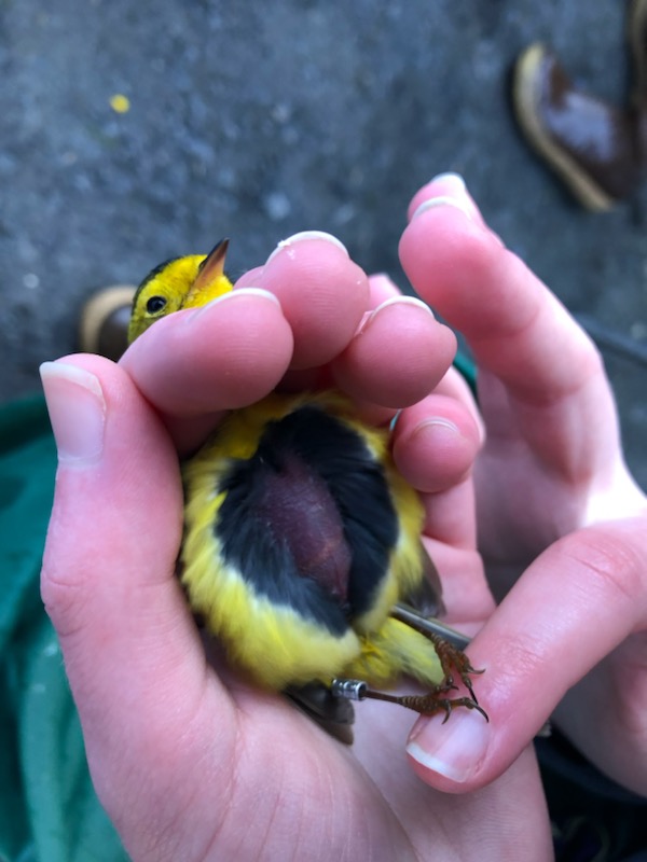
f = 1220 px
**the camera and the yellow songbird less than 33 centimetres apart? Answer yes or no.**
Yes.

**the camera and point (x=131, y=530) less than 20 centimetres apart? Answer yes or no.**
Yes.

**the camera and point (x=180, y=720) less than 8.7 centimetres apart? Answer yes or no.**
No.

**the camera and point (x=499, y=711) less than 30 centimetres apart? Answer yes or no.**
Yes.

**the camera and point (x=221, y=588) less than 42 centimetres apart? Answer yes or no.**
Yes.

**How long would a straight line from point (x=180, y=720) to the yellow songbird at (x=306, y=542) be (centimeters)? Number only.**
3.3

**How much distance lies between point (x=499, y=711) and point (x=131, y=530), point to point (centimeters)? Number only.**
5.6

